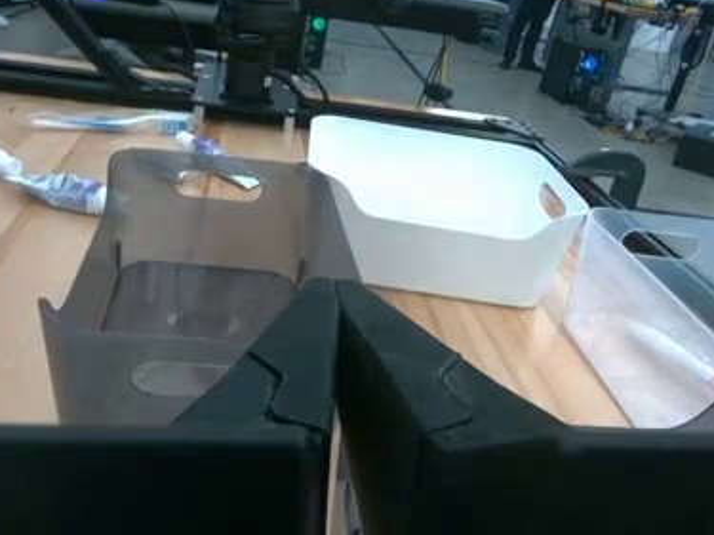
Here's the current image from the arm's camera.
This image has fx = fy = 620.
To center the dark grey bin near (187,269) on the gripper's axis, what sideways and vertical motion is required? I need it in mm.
Left 78 mm; down 143 mm

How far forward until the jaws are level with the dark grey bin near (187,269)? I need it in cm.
28.6 cm

